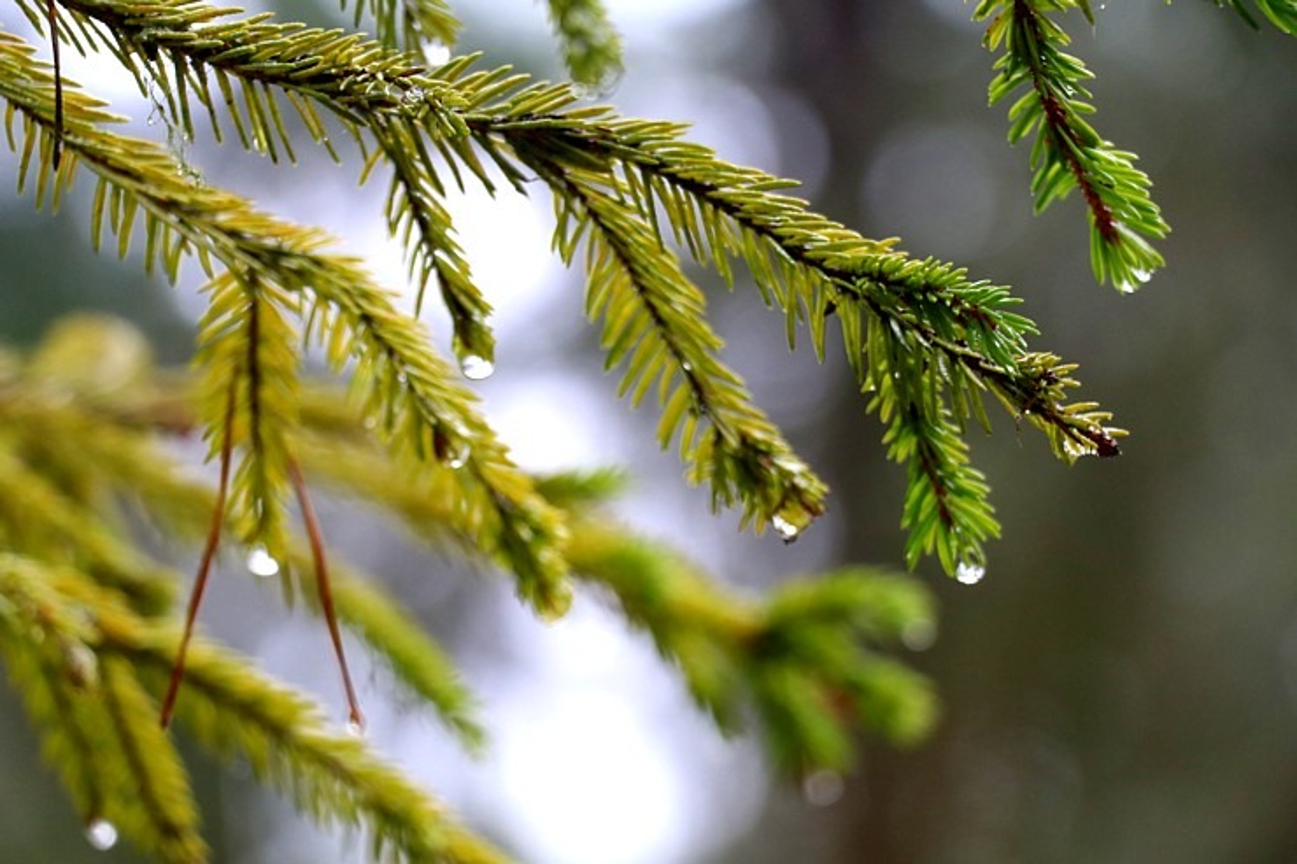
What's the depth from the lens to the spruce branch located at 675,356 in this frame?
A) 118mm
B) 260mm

B

